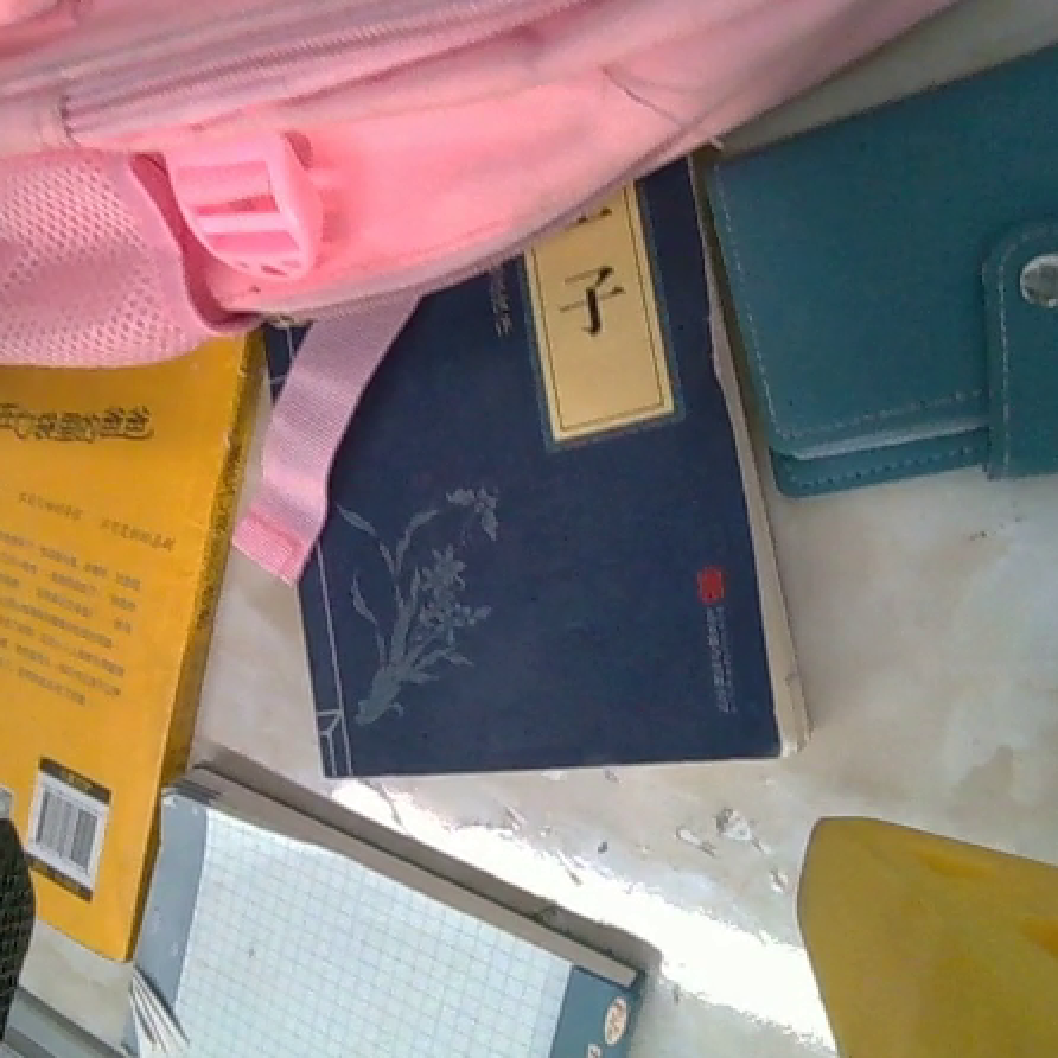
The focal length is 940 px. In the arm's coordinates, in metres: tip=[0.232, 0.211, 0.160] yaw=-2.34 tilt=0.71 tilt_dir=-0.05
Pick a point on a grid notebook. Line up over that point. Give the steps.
Grid notebook: pixel (361, 954)
Going straight down, the gripper lands at: (697, 707)
Offset right in the image ~ -0.095 m
Offset up in the image ~ -0.076 m
Image right, in the arm's axes = (cos(yaw), sin(yaw)) = (cos(-2.34), sin(-2.34)) = (-0.696, -0.718)
Image up, in the arm's axes = (-sin(yaw), cos(yaw)) = (0.718, -0.696)
Move = offset right * image right + offset up * image up = -0.095 * (-0.696, -0.718) + (-0.076) * (0.718, -0.696) = (0.012, 0.121) m
New position = tip + move = (0.232, 0.211) + (0.012, 0.121) = (0.244, 0.332) m
Length of the move = sqrt(0.012**2 + 0.121**2) = 0.122 m
Lined up to begin with (within 0.02 m)? 0.122 >= 0.02, so no
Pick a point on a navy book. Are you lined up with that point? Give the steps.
Navy book: pixel (539, 551)
Going straight down, the gripper lands at: (697, 707)
Offset right in the image ~ -0.038 m
Offset up in the image ~ 0.035 m
Image right, in the arm's axes = (cos(yaw), sin(yaw)) = (cos(-2.34), sin(-2.34)) = (-0.696, -0.718)
Image up, in the arm's axes = (-sin(yaw), cos(yaw)) = (0.718, -0.696)
Move = offset right * image right + offset up * image up = -0.038 * (-0.696, -0.718) + 0.035 * (0.718, -0.696) = (0.052, 0.003) m
New position = tip + move = (0.232, 0.211) + (0.052, 0.003) = (0.284, 0.214) m
Length of the move = sqrt(0.052**2 + 0.003**2) = 0.052 m
Lined up (within 0.02 m)? 0.052 >= 0.02, so no
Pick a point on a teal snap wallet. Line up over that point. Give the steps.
Teal snap wallet: pixel (942, 314)
Going straight down, the gripper lands at: (697, 707)
Offset right in the image ~ 0.049 m
Offset up in the image ~ 0.083 m
Image right, in the arm's axes = (cos(yaw), sin(yaw)) = (cos(-2.34), sin(-2.34)) = (-0.696, -0.718)
Image up, in the arm's axes = (-sin(yaw), cos(yaw)) = (0.718, -0.696)
Move = offset right * image right + offset up * image up = 0.049 * (-0.696, -0.718) + 0.083 * (0.718, -0.696) = (0.025, -0.093) m
New position = tip + move = (0.232, 0.211) + (0.025, -0.093) = (0.257, 0.118) m
Length of the move = sqrt(0.025**2 + (-0.093)**2) = 0.096 m
Lined up to begin with (within 0.02 m)? 0.096 >= 0.02, so no
